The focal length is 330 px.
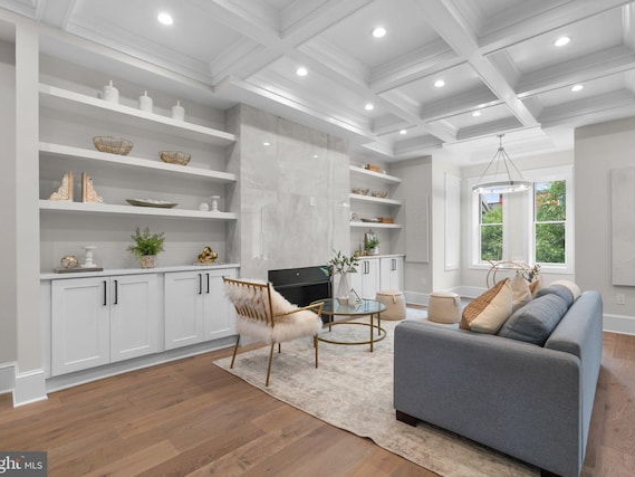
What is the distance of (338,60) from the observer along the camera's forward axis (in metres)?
3.38

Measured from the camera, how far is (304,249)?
470cm

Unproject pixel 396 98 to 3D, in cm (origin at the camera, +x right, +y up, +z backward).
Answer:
(102, 179, -424)

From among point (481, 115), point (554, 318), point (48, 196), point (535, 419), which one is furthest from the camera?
point (481, 115)

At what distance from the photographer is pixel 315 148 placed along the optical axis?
4.93m

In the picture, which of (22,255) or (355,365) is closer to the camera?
(22,255)

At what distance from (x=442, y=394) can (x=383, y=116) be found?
421 cm

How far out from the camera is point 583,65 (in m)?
3.34

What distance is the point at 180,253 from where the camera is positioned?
3.87 metres

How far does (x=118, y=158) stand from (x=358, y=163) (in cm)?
426

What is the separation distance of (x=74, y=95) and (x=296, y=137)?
2.49m

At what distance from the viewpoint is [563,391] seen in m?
1.55

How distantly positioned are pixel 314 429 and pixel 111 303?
2.12 meters

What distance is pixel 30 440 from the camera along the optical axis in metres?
2.10

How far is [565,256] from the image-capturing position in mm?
6032

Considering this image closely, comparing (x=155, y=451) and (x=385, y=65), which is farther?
(x=385, y=65)

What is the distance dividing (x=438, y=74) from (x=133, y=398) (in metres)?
4.26

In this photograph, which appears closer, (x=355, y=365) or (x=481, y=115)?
(x=355, y=365)

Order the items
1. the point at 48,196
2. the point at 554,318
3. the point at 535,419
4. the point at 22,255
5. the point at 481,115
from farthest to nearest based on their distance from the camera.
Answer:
the point at 481,115
the point at 48,196
the point at 22,255
the point at 554,318
the point at 535,419

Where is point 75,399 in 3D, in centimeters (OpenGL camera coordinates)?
(-188, -125, -266)

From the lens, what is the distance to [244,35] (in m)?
2.92

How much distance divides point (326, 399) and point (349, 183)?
410 centimetres

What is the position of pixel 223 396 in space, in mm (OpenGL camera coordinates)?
(-740, -1250, -2672)
